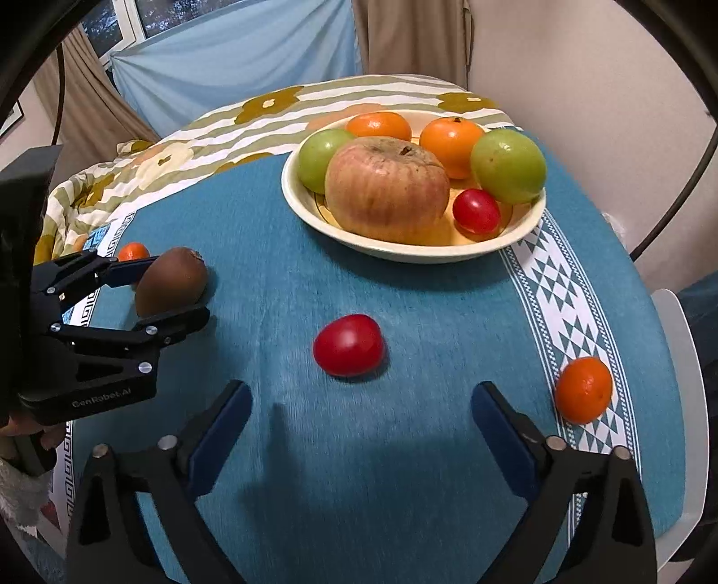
Query: If I'm looking through this camera, how far away is the point at [460, 189]?
A) 19.7 cm
B) 3.9 cm
C) 6.7 cm
D) 11.5 cm
Result: A
Query: Is it the point at [513, 233] or the point at [465, 168] that's closer to the camera?
A) the point at [465, 168]
B) the point at [513, 233]
Result: B
Query: How far away does the point at [387, 412] sit from the point where this was shot?
A) 13.2 cm
B) 25.6 cm
Result: A
Query: Does the point at [173, 238] sit beyond the 10 cm mark from the camera?
A) No
B) Yes
Result: B
Query: Out of the point at [412, 211] and the point at [501, 221], which one is the farther away?
A) the point at [501, 221]
B) the point at [412, 211]
Result: A
Query: If you measured straight from the point at [465, 168] to the point at [513, 233] with a ruler, what would you get?
A) 22.3 cm
B) 4.5 cm
C) 13.1 cm
D) 7.7 cm
Result: D
Query: What's the as-the-crow-flies distance from the point at [412, 211] to the point at [173, 238]?
A) 22.9 cm
B) 10.1 cm
C) 15.2 cm
D) 34.6 cm
Result: A
